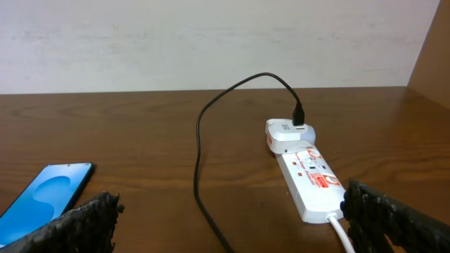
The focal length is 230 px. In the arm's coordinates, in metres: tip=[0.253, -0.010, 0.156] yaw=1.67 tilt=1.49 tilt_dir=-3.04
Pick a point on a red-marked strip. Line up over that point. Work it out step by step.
Red-marked strip: at (313, 178)
Spot straight below the gripper: below the picture
Error right in the picture: about 0.120 m
Error up in the picture: about 0.163 m
Picture right, in the arm's axes = (cos(yaw), sin(yaw)) = (cos(1.67), sin(1.67)) = (-0.099, 0.995)
Picture up, in the arm's axes = (-sin(yaw), cos(yaw)) = (-0.995, -0.099)
Move = error right * picture right + error up * picture up = 0.120 * (-0.099, 0.995) + 0.163 * (-0.995, -0.099) = (-0.174, 0.103) m
Target = tip + move = (0.253, -0.010) + (-0.174, 0.103) = (0.079, 0.093) m
Length of the move = sqrt((-0.174)^2 + 0.103^2) = 0.202 m
Lined up before the move (within 0.02 m)? 0.202 >= 0.02, so no
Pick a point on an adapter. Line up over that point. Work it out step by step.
Adapter: at (290, 133)
Spot straight below the gripper: below the picture
Error right in the picture: about 0.099 m
Error up in the picture: about 0.222 m
Picture right, in the arm's axes = (cos(yaw), sin(yaw)) = (cos(1.67), sin(1.67)) = (-0.099, 0.995)
Picture up, in the arm's axes = (-sin(yaw), cos(yaw)) = (-0.995, -0.099)
Move = error right * picture right + error up * picture up = 0.099 * (-0.099, 0.995) + 0.222 * (-0.995, -0.099) = (-0.231, 0.077) m
Target = tip + move = (0.253, -0.010) + (-0.231, 0.077) = (0.022, 0.067) m
Length of the move = sqrt((-0.231)^2 + 0.077^2) = 0.243 m
Lined up before the move (within 0.02 m)? 0.243 >= 0.02, so no
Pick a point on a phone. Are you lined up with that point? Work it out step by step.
Phone: at (48, 193)
Spot straight below the gripper: below the picture
Error right in the picture: about -0.234 m
Error up in the picture: about 0.153 m
Picture right, in the arm's axes = (cos(yaw), sin(yaw)) = (cos(1.67), sin(1.67)) = (-0.099, 0.995)
Picture up, in the arm's axes = (-sin(yaw), cos(yaw)) = (-0.995, -0.099)
Move = error right * picture right + error up * picture up = -0.234 * (-0.099, 0.995) + 0.153 * (-0.995, -0.099) = (-0.129, -0.248) m
Target = tip + move = (0.253, -0.010) + (-0.129, -0.248) = (0.124, -0.258) m
Length of the move = sqrt((-0.129)^2 + (-0.248)^2) = 0.280 m
Lined up (within 0.02 m)? 0.280 >= 0.02, so no
